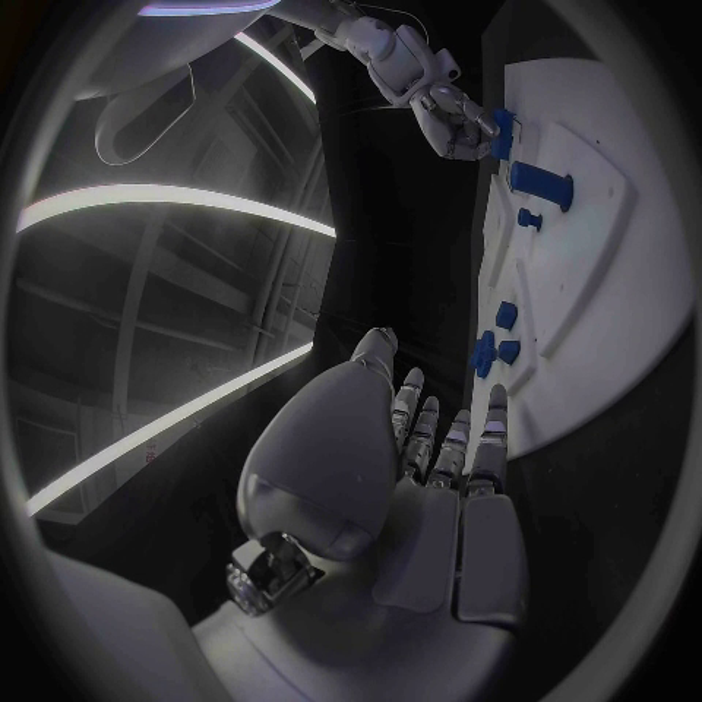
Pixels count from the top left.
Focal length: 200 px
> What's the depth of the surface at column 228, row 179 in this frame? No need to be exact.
About 176 cm.
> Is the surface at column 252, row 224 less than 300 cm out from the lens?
Yes.
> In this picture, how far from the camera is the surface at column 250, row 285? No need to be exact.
About 232 cm.
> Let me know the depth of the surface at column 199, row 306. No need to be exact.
About 177 cm.
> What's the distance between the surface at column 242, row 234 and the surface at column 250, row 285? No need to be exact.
About 55 cm.
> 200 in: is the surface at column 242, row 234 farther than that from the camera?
No.
